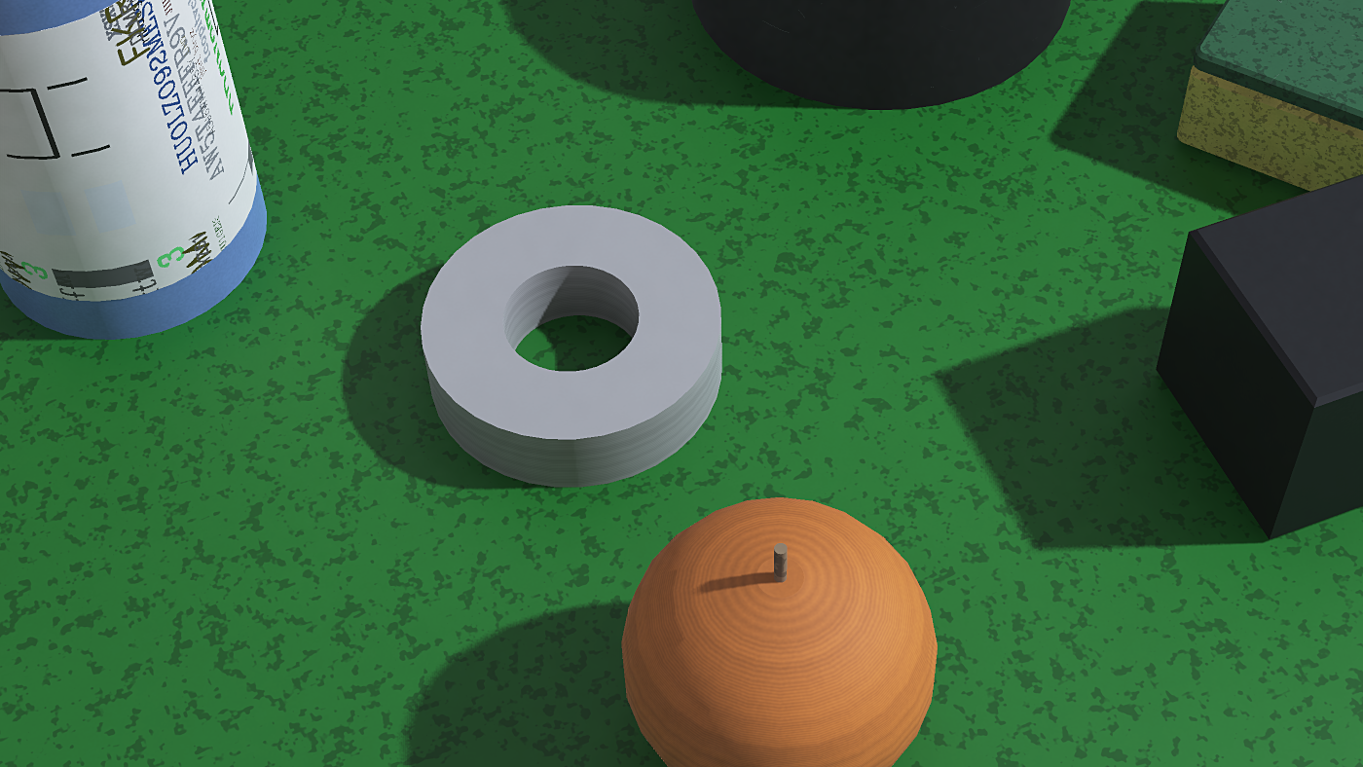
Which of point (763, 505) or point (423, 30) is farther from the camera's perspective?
point (423, 30)

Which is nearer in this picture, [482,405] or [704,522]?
[704,522]

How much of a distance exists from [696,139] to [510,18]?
0.228 ft

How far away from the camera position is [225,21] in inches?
23.89

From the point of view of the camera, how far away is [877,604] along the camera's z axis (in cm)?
42.6

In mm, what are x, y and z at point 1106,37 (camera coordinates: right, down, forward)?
(115, -93, 594)

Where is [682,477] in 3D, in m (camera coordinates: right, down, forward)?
(0.000, 0.022, 0.511)

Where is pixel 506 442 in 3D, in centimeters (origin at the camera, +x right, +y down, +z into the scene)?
(-4.0, 1.3, 50.0)

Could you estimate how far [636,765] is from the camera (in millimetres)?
466

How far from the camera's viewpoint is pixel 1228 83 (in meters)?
0.55

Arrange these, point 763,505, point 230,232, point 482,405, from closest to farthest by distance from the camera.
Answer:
point 763,505 → point 482,405 → point 230,232

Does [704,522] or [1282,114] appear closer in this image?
[704,522]

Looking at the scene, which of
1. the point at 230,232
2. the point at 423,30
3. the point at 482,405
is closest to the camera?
the point at 482,405

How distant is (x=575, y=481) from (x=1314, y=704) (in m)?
0.17

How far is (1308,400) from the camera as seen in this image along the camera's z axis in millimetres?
456

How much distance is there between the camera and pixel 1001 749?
46.6cm

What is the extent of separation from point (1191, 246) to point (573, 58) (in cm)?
18.8

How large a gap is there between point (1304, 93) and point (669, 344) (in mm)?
168

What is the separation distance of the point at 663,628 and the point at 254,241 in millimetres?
181

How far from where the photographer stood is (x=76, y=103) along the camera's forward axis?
47.7 cm

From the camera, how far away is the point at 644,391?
0.50 meters

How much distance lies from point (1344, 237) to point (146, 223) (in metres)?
0.27

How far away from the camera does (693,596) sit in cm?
42.6
